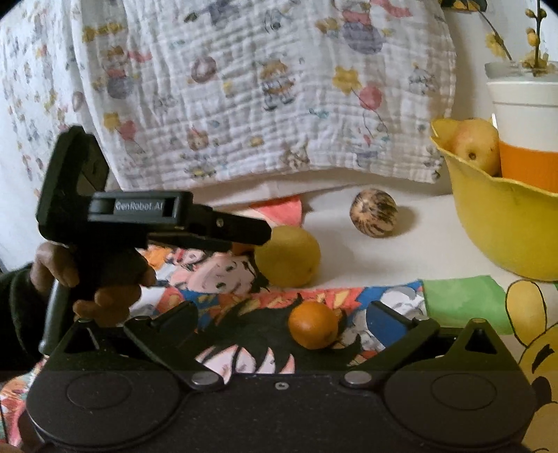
How far is it from the point at (477,78) over to the yellow bowl @ (506,227)?
A: 35.5 centimetres B: 122.3 centimetres C: 19.1 centimetres D: 65.9 centimetres
C
I'd like the distance from the camera to the table @ (412,244).
A: 23.7 centimetres B: 11.3 centimetres
A
The table @ (412,244) to the white quilted blanket @ (265,91), how far?
A: 22.3 centimetres B: 6.4 centimetres C: 11.9 centimetres
A
